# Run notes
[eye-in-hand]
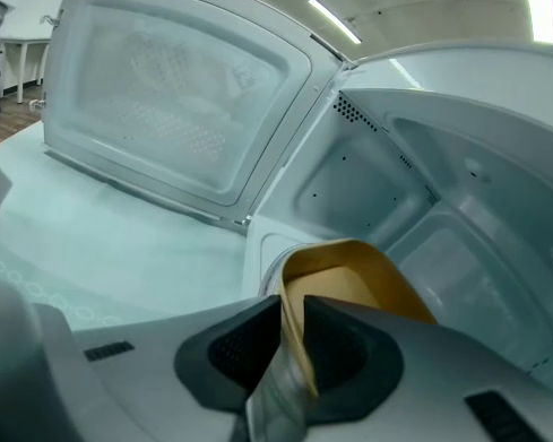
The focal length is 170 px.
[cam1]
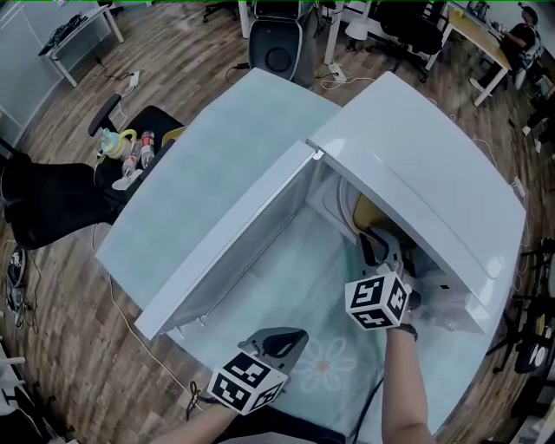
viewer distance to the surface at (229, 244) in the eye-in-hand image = 23.5 centimeters
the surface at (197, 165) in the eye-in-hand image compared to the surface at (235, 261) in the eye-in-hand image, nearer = The surface at (197, 165) in the eye-in-hand image
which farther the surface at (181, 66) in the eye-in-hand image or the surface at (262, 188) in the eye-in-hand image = The surface at (262, 188) in the eye-in-hand image
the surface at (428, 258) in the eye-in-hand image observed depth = 23.0 centimeters
